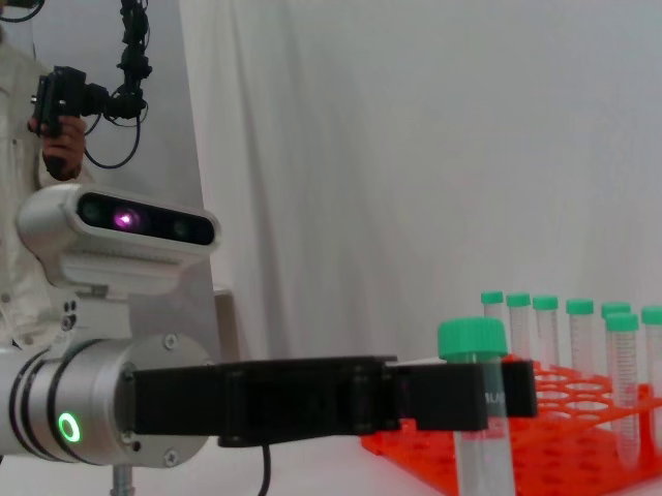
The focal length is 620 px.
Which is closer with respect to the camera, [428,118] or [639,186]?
[639,186]

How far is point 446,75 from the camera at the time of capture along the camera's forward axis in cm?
85.6

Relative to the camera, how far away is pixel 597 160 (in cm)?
66.9

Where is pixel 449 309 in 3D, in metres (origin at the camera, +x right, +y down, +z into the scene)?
(0.157, 0.085, 0.883)

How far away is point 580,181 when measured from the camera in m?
0.689

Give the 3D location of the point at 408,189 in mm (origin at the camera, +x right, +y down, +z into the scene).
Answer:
(106, -91, 945)

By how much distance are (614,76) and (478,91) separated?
0.635 ft

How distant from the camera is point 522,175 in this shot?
755 mm

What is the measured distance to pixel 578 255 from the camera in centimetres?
69.7

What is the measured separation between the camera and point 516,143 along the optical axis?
76.1 cm

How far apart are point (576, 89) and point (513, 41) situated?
114mm

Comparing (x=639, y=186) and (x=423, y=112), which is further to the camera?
(x=423, y=112)

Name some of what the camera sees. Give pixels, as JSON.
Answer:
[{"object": "tube", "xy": [483, 455]}, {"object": "rack", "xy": [559, 397]}]

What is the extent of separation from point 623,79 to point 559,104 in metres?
0.080

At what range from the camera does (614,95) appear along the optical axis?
2.122 ft

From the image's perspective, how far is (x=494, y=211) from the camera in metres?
0.797

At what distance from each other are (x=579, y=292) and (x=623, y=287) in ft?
0.174
